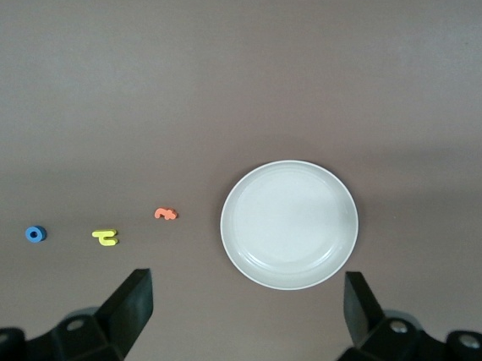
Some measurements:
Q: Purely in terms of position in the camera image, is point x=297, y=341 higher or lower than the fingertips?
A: lower
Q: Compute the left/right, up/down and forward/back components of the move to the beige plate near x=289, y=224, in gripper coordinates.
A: right by 3.9 cm, down by 7.5 cm, forward by 32.0 cm
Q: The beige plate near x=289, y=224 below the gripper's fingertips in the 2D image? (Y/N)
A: N
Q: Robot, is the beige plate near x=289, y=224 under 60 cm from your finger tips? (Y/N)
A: Y
